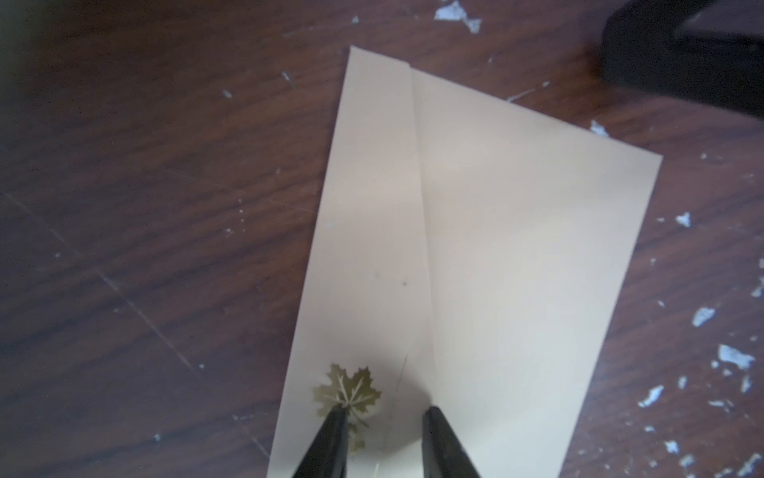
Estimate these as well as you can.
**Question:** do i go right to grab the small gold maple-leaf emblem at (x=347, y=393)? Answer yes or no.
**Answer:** No.

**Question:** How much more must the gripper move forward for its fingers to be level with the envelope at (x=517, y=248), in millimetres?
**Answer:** 19mm.

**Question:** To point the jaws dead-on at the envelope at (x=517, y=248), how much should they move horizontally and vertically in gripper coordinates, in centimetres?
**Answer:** Right 4.6cm, then up 4.6cm.

